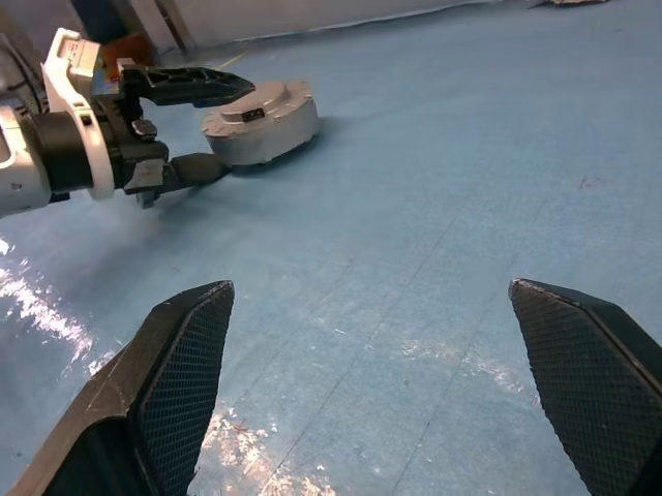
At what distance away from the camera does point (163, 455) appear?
65mm

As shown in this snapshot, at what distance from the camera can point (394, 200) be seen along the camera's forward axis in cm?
26.6

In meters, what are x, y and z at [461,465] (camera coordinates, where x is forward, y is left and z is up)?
(0.135, -0.045, -0.073)

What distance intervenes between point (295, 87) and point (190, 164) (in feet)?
0.38

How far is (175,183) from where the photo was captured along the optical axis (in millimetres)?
356

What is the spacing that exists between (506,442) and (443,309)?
0.208ft

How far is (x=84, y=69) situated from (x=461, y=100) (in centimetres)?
29.1

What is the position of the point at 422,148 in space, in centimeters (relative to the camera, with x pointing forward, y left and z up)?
(30.3, -7.1, 7.4)

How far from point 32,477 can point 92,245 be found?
0.34 metres

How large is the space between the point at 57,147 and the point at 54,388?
5.78 inches

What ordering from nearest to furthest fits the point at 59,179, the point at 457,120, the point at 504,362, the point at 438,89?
1. the point at 504,362
2. the point at 59,179
3. the point at 457,120
4. the point at 438,89

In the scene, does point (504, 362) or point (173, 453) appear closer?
point (173, 453)

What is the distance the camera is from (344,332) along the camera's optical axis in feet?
0.64

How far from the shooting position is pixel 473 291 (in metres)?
0.19

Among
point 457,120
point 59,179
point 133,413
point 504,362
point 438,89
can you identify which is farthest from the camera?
point 438,89

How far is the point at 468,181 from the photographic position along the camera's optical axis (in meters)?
0.26

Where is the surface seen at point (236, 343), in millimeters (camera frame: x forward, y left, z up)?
(213, 47, -50)

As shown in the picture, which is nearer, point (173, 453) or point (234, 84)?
point (173, 453)

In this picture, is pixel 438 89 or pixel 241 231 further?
pixel 438 89

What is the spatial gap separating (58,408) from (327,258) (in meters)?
0.16

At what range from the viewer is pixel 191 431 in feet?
0.25

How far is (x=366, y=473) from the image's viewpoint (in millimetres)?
142

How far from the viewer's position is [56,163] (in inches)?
10.19
